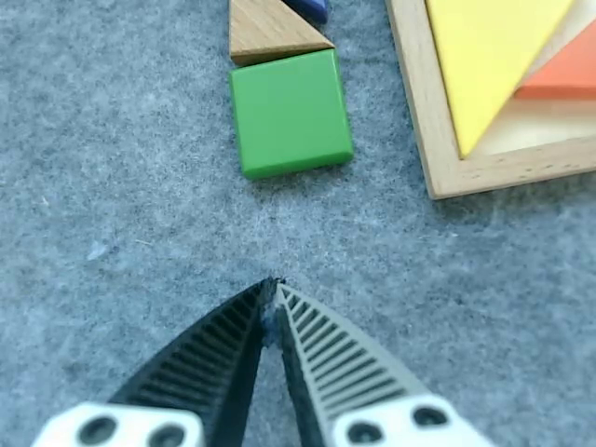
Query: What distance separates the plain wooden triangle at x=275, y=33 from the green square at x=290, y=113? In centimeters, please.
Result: Close to 2.6 centimeters.
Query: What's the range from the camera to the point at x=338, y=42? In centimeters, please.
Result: About 13.9 centimeters.
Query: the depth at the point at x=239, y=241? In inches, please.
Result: Roughly 5.4 inches.
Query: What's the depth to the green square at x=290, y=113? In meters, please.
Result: 0.129 meters, roughly.
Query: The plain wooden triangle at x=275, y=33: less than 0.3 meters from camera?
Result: Yes
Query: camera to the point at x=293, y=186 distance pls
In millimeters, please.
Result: The point at x=293, y=186 sits about 136 millimeters away.
